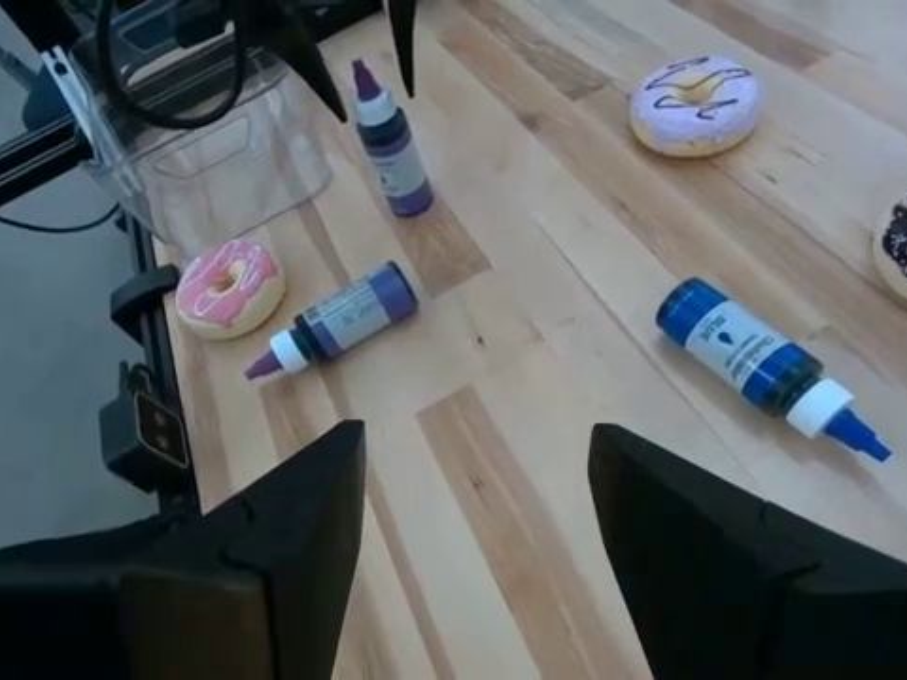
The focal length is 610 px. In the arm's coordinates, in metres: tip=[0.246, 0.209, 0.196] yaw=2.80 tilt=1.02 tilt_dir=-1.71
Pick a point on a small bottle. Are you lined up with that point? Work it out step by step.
Small bottle: pixel (768, 367)
Where the gripper would land if lowered vertically: (587, 651)
Error right in the image ≈ 0.104 m
Error up in the image ≈ 0.112 m
Image right, in the arm's axes = (cos(yaw), sin(yaw)) = (cos(2.80), sin(2.80)) = (-0.942, 0.335)
Image up, in the arm's axes = (-sin(yaw), cos(yaw)) = (-0.335, -0.942)
Move = error right × image right + error up × image up = 0.104 × (-0.942, 0.335) + 0.112 × (-0.335, -0.942) = (-0.135, -0.071) m
Target = tip + move = (0.246, 0.209) + (-0.135, -0.071) = (0.111, 0.138) m
Length of the move = √((-0.135)² + (-0.071)²) = 0.153 m
Lined up (within 0.02 m)? 0.153 ≥ 0.02, so no
